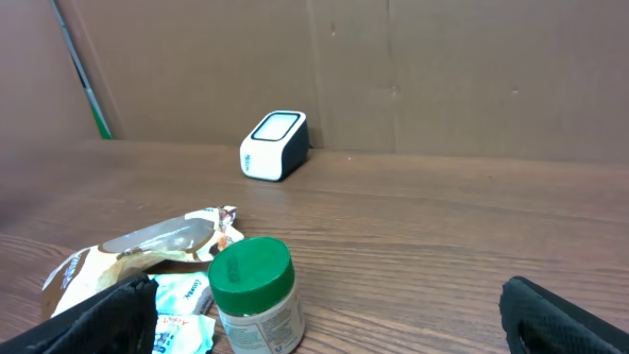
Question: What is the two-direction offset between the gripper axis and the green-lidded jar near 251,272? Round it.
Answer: left by 7 centimeters; down by 11 centimeters

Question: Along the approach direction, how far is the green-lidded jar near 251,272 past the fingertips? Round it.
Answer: roughly 13 centimeters

